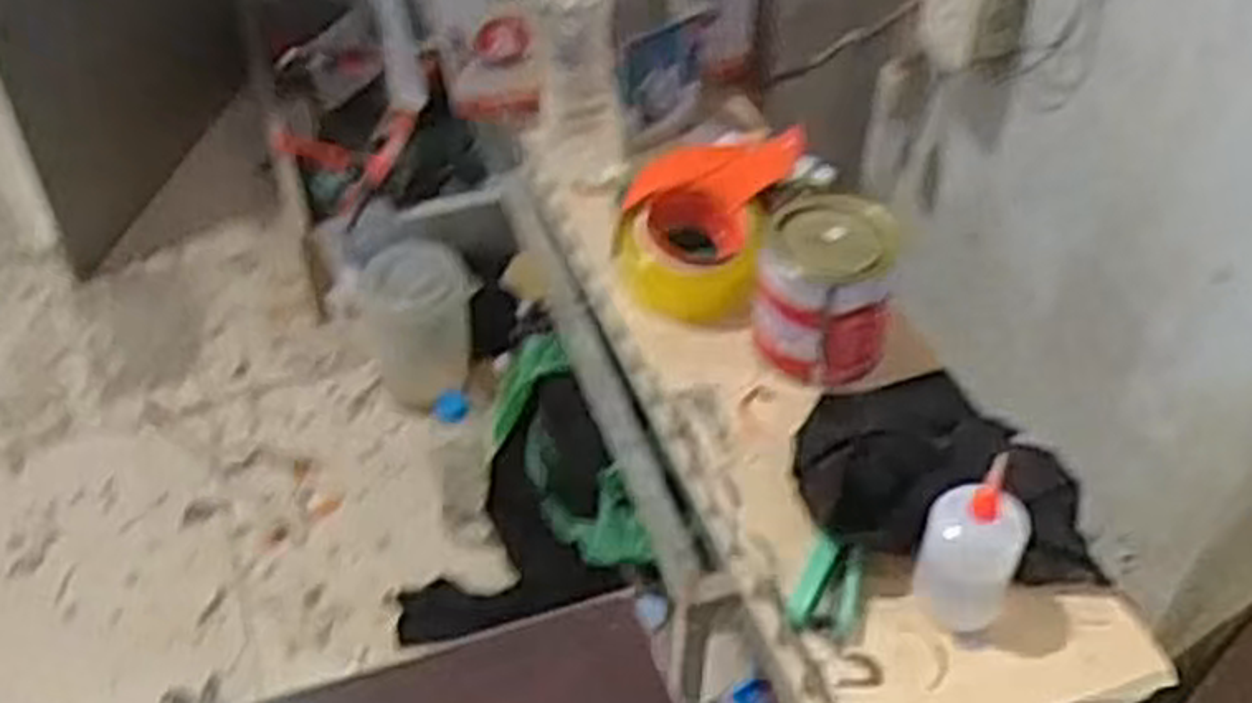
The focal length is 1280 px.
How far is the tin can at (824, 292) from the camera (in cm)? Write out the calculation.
Edges: (827, 193), (827, 389)
Real size ≈ 14.5 cm
Size in pixels = 389 - 193 = 196 px
Depth = focal length × real size / size in pixels = 1280 × 14.5 / 196 = 94.7 cm
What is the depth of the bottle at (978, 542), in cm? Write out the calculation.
Edges: (1008, 452), (942, 628)
Real size ≈ 11.5 cm
Size in pixels = √((1008 - 942)² + (628 - 452)²) = 188 px
Depth = focal length × real size / size in pixels = 1280 × 11.5 / 188 = 78.3 cm
